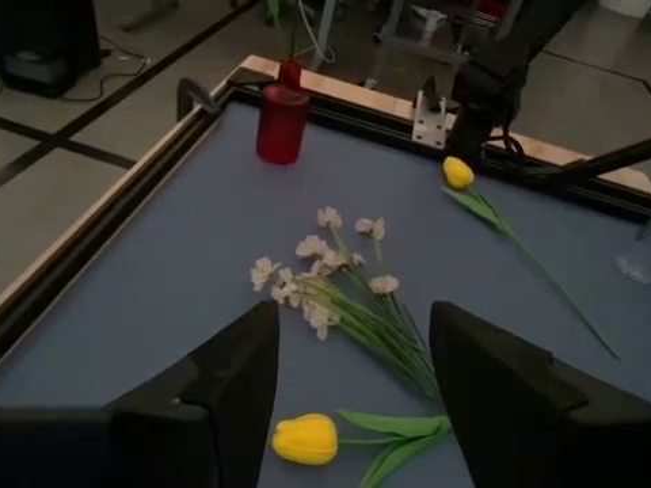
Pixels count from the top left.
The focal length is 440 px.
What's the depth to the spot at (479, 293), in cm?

48.5

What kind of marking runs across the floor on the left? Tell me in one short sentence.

Dark straight lines cross the grey floor.

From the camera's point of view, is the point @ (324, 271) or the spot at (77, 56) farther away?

spot at (77, 56)

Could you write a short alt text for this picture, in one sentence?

Yellow tulips and a bunch of pale flowers lie on a blue-grey tabletop, with a red vase near the far edge.

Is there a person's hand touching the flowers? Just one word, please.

No

